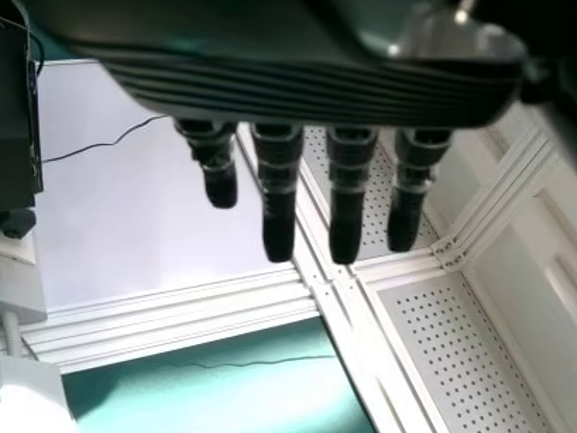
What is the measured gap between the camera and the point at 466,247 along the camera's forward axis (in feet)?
3.601

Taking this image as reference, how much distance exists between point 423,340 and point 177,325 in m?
0.449

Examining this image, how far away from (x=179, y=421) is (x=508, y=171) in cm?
70.4

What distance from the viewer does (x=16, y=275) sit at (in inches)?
28.90

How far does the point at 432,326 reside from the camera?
1.013 meters

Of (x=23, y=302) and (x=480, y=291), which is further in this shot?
(x=480, y=291)

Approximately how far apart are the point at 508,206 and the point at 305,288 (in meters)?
0.405

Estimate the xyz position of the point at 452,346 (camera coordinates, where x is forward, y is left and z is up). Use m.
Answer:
(0.996, -0.309, -0.244)

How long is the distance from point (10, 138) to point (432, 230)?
0.912 metres

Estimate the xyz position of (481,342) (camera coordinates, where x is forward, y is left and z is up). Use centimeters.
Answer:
(102.4, -37.9, -24.5)

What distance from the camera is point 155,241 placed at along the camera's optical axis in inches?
37.77

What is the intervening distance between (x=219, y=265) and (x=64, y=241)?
0.897 feet

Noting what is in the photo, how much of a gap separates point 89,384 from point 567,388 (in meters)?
0.828

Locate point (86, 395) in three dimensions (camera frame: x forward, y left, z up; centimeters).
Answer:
(73.4, 29.0, -25.4)

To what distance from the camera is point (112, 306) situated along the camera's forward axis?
842mm

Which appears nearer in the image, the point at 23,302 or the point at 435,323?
the point at 23,302

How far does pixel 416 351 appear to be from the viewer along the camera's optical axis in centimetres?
96.2

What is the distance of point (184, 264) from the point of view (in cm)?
94.7

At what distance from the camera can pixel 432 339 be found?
0.994 metres

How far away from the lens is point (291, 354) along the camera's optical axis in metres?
0.890
